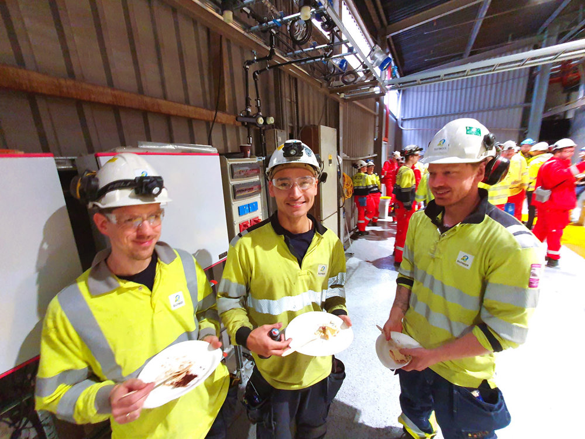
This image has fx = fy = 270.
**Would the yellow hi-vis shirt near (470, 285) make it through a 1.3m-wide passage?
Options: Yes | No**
Yes

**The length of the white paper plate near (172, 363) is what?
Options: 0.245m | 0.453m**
0.245m

